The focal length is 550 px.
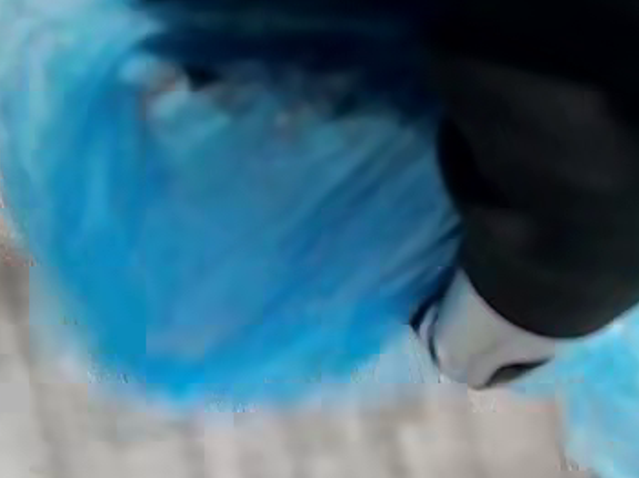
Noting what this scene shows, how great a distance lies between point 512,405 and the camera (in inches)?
24.79

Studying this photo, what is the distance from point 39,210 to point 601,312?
9.4 cm

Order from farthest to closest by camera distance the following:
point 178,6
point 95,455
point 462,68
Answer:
1. point 95,455
2. point 178,6
3. point 462,68

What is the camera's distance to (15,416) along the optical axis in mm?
539

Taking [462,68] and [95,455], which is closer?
[462,68]

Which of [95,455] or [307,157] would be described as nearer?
[307,157]

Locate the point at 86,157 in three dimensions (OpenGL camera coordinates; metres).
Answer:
(-0.037, 0.013, -0.099)

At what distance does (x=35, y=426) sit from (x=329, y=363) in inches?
20.63

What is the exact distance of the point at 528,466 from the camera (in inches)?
24.37

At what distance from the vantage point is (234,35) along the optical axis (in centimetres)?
8.8

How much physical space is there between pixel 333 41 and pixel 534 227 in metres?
0.04

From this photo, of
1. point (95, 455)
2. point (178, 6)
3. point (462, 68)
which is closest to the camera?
point (462, 68)

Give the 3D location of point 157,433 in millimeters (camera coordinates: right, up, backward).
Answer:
(-159, -193, -552)

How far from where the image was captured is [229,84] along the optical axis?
9.1 cm

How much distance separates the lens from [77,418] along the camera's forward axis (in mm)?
546

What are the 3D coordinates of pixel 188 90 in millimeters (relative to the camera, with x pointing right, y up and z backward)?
(-19, 22, -90)

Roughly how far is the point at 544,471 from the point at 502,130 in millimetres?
685

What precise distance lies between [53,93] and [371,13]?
5.3cm

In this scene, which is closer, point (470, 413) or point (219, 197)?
point (219, 197)

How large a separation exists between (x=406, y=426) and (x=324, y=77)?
56.9cm

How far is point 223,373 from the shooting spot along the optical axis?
112 millimetres

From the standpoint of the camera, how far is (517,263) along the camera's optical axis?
0.234 ft

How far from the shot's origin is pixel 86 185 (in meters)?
0.10
